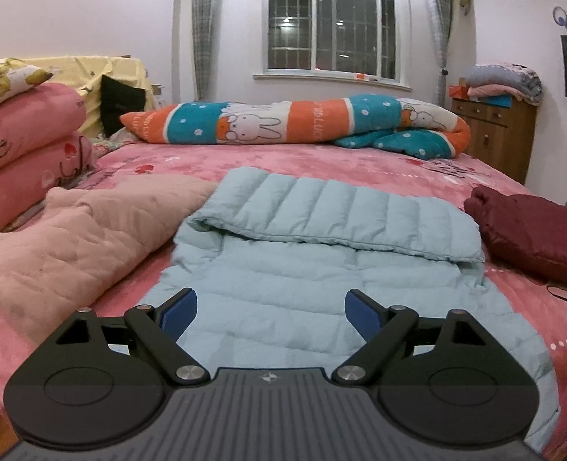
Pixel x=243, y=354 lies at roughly 8 inches from the camera.
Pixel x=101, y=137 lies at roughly 41 inches from the camera.
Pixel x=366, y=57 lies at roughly 79 inches from the camera.
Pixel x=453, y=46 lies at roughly 64 inches from the camera.
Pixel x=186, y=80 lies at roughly 80 inches from the camera.
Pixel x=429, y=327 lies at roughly 3 inches from the camera.
